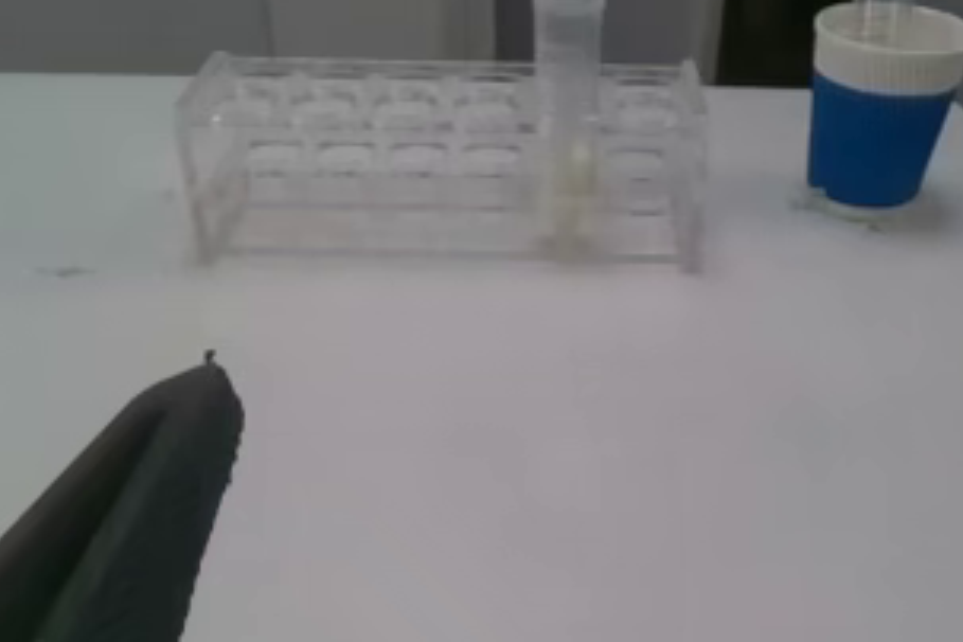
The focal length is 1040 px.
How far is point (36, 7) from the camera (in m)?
1.351
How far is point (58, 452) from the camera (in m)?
0.379
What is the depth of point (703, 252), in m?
0.507
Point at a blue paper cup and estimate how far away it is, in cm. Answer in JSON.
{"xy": [881, 84], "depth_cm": 48.7}
